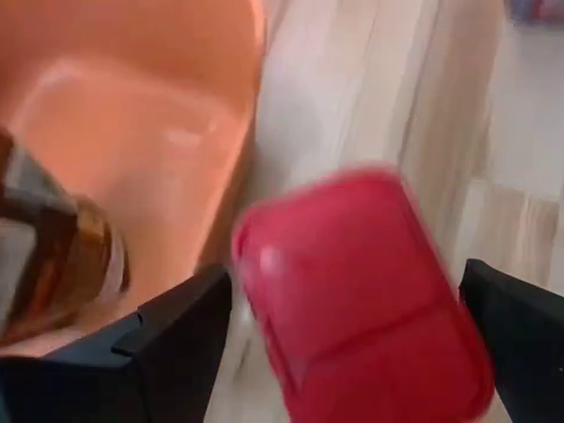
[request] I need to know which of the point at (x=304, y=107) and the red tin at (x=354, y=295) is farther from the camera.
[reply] the point at (x=304, y=107)
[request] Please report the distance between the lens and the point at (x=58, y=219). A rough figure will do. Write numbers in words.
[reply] thirteen centimetres
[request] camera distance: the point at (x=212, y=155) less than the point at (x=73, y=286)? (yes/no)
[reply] no
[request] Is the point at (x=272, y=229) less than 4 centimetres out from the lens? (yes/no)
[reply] no
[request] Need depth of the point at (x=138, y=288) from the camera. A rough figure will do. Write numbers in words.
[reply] seventeen centimetres
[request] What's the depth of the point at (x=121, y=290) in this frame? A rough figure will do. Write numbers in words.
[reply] seventeen centimetres
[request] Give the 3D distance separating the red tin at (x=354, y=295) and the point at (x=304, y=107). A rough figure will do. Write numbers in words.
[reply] twelve centimetres
